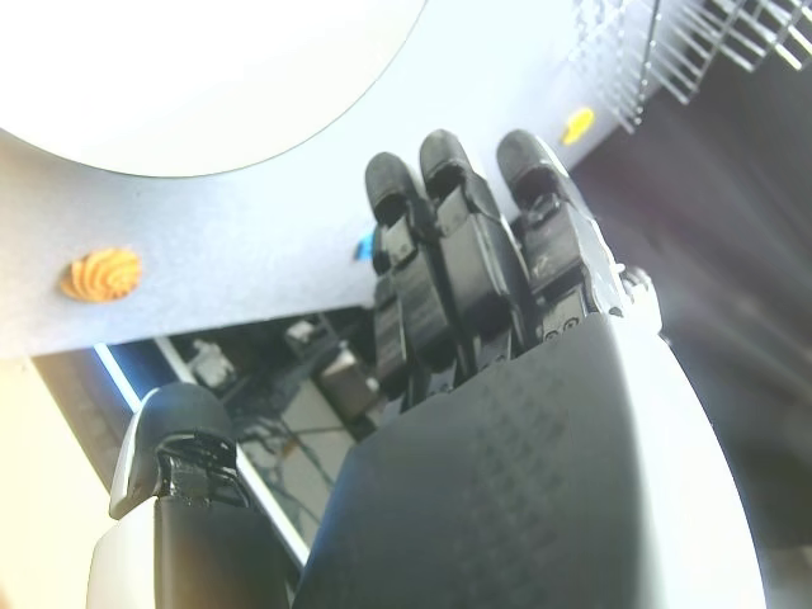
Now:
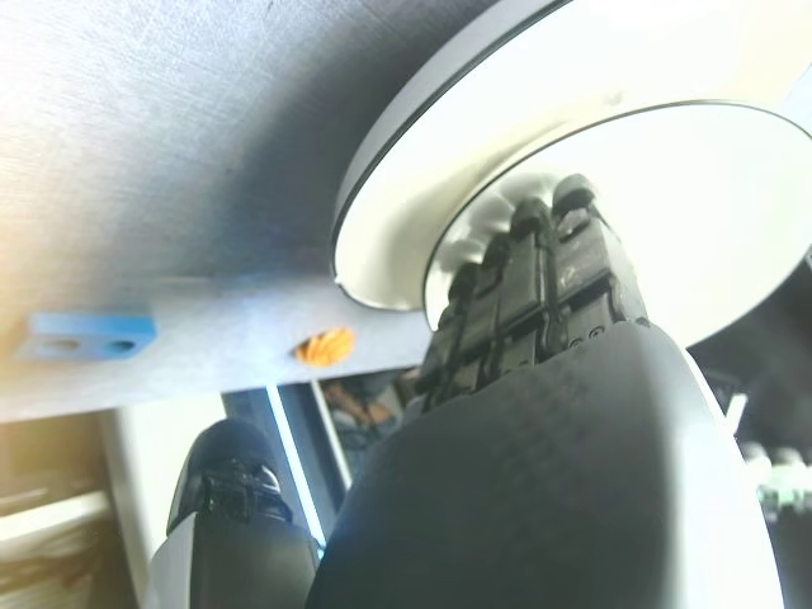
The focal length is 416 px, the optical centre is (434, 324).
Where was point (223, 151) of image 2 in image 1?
out of view
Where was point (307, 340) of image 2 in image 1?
[68, 267]
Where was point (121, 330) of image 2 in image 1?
out of view
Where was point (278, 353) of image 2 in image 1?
[33, 289]
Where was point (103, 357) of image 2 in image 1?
out of view
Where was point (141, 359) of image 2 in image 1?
out of view
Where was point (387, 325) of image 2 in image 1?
[183, 245]
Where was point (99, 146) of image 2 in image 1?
out of view
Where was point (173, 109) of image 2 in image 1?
out of view
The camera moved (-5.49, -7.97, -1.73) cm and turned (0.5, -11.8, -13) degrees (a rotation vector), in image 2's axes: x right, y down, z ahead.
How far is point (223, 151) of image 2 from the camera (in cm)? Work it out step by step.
Same point in image 1: out of view, so can't triangulate
Depth by eye ≈ 11.6 cm
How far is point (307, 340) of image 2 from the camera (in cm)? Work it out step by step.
Same point in image 1: (68, 267)
Lens distortion: small
Corrected for the turn = (68, 267) rotated by (-0.5, 11.8, 13) degrees = (216, 217)
Shift in y = 217 - 340 = -123 px
Pixels from centre = 217 - 324 = -107 px
Depth = (focal length * move down - pixels from centre * move ahead) / shift = (416 * (-7.97) - (-107) * (-1.73)) / (-123) = (-3315.52 - 185.11) / (-123) = -3500.63 / (-123) = 28.5 cm
